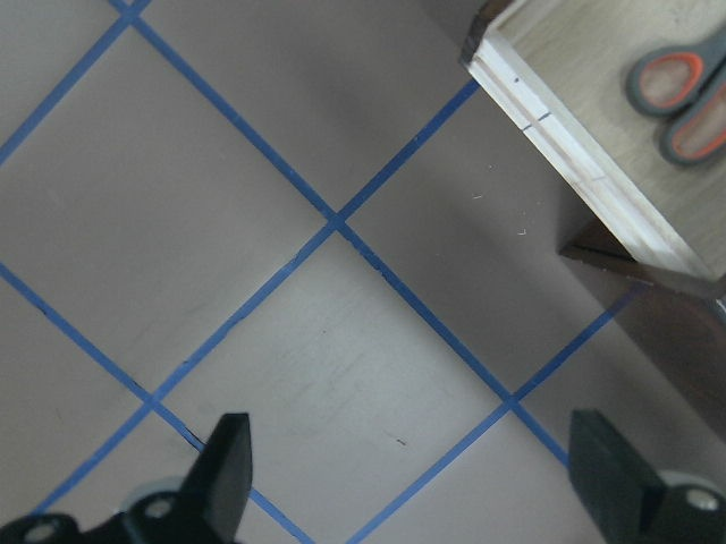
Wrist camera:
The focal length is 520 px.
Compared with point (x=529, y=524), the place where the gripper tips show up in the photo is higher.
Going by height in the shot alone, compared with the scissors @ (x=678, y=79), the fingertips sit lower.
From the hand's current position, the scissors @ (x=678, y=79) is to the right.
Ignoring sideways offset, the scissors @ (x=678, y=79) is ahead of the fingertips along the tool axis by 8 inches.
